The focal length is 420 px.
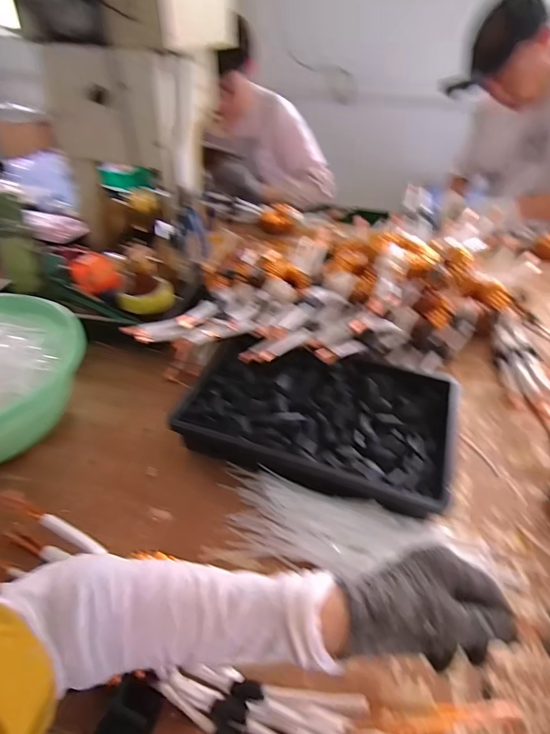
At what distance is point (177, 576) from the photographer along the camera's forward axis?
29.9cm

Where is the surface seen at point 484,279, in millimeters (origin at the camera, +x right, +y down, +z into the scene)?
(386, -161, 781)

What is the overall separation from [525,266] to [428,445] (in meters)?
0.509

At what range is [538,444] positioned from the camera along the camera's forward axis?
2.068ft

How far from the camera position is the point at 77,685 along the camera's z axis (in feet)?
0.951

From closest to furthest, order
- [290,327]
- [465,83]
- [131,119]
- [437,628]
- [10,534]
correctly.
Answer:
[437,628], [10,534], [290,327], [131,119], [465,83]

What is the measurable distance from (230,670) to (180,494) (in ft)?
0.819

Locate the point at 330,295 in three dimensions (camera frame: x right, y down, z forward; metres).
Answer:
(0.098, -0.125, 0.747)

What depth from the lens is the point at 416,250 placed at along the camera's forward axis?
2.432ft

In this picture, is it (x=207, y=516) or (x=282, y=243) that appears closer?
(x=207, y=516)

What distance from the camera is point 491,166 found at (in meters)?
1.285

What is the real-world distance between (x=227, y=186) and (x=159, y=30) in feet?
1.601

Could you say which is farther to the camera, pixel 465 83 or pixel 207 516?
pixel 465 83

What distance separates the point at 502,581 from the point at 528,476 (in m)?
0.168

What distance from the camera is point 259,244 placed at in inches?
44.49

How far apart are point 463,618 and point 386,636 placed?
5.4 cm

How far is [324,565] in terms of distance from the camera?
0.485 metres

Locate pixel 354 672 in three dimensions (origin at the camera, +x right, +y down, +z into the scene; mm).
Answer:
(76, 292, 405)

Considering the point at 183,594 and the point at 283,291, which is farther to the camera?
the point at 283,291

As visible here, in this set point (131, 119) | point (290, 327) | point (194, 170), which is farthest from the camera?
point (194, 170)

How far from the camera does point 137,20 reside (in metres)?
0.693

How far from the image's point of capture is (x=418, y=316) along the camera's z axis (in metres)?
0.759

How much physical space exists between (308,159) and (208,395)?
103.4cm
